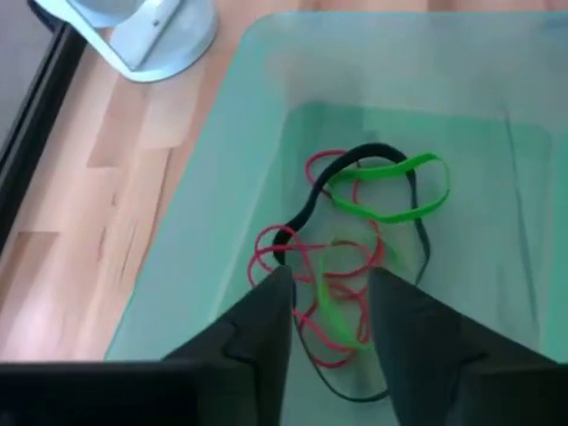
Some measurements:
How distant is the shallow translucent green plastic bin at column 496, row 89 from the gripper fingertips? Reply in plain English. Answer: Measured at the fingertips, my distance to the shallow translucent green plastic bin is 6.8 in.
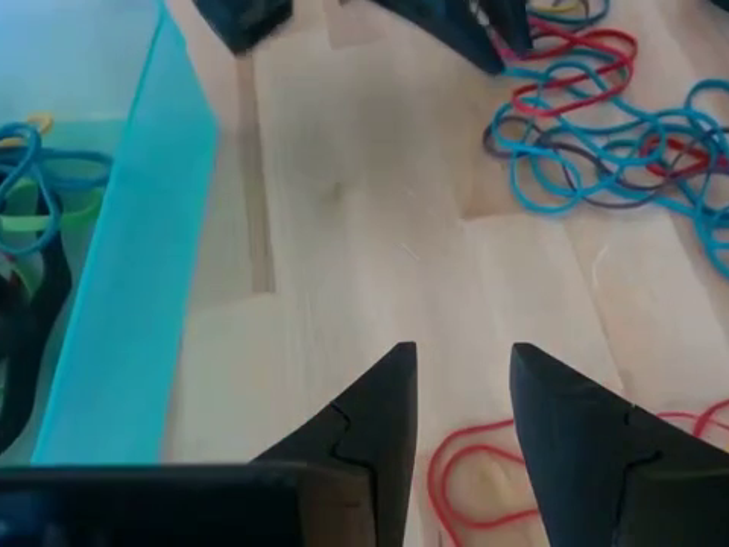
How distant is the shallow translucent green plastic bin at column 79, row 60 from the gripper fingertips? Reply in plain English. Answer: Measured at the fingertips, my distance to the shallow translucent green plastic bin is 9.8 in.
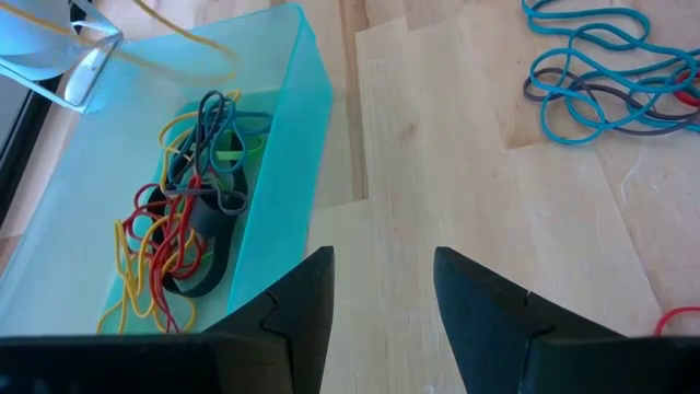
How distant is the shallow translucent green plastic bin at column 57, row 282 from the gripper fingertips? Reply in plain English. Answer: Measured at the fingertips, my distance to the shallow translucent green plastic bin is 13.1 in.
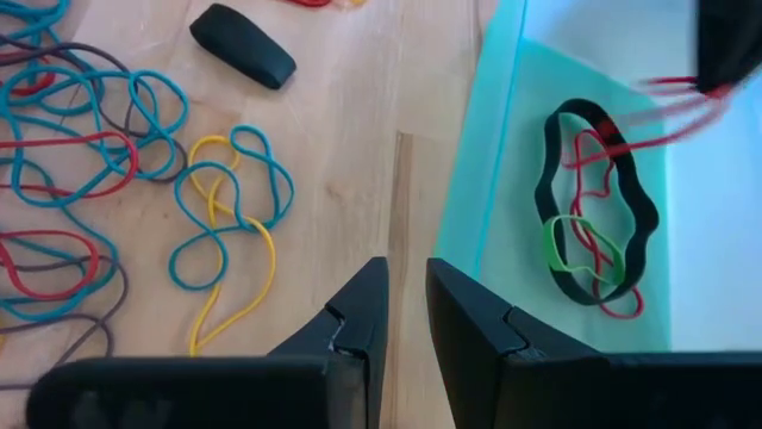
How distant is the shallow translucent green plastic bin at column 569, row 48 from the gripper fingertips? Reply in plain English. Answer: Measured at the fingertips, my distance to the shallow translucent green plastic bin is 11.0 in.
